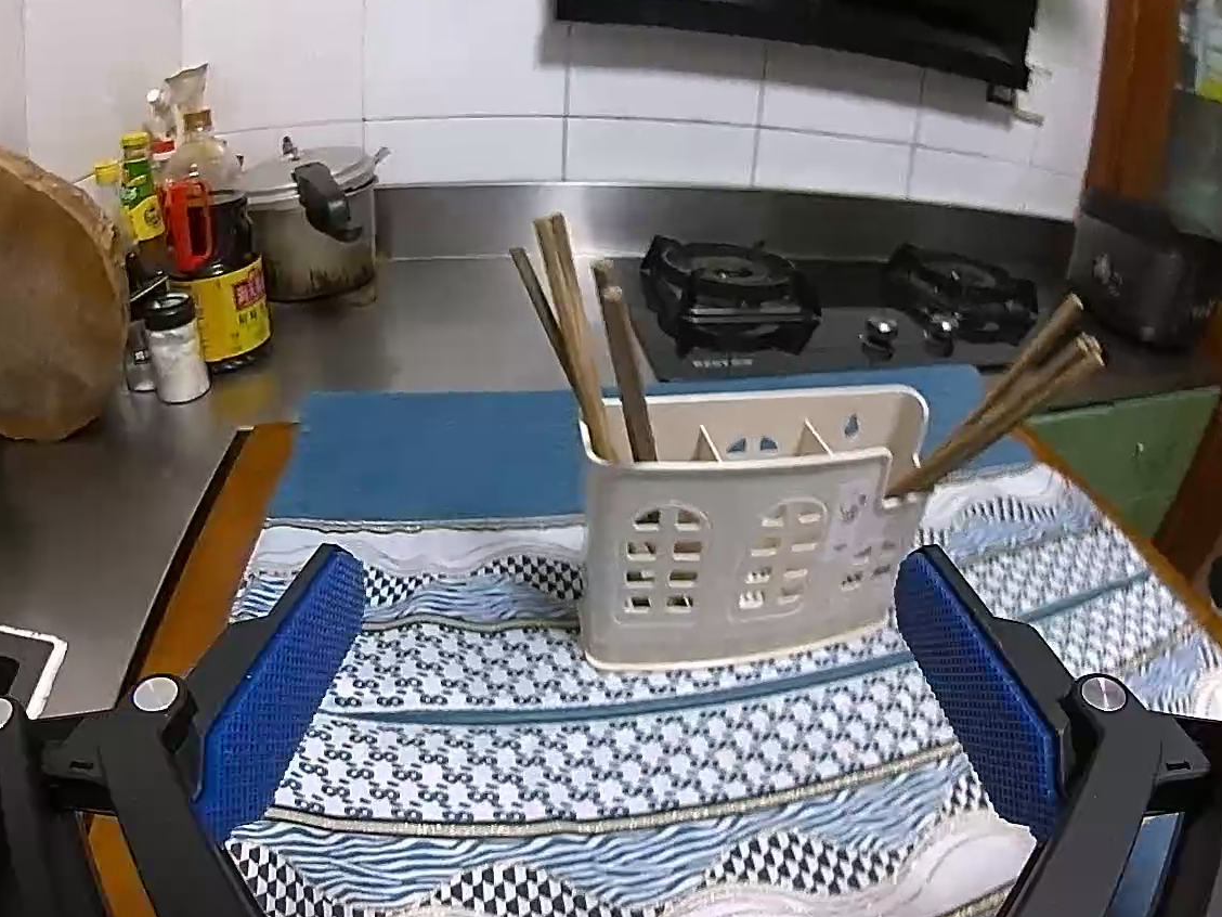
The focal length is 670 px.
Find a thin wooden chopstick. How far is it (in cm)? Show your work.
Pixel: (528, 275)
Endpoints: (515, 248), (573, 375)
Size in the image = sqrt((573 - 515)**2 + (375 - 248)**2) = 140 px
True size ~ 6.6 cm
Depth = focal length * true size / size in the image = 670 * 6.6 / 140 = 31.6 cm
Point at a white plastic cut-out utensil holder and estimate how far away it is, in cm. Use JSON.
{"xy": [757, 540], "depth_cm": 31.7}
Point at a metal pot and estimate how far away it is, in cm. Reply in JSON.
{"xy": [311, 202], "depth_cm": 72.0}
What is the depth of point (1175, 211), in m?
1.05
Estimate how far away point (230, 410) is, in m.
0.59
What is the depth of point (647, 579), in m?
0.32
